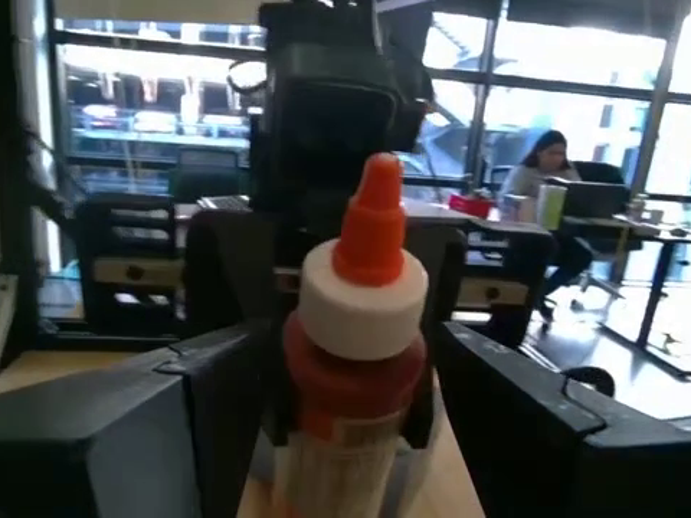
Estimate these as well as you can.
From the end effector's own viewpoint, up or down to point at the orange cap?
up
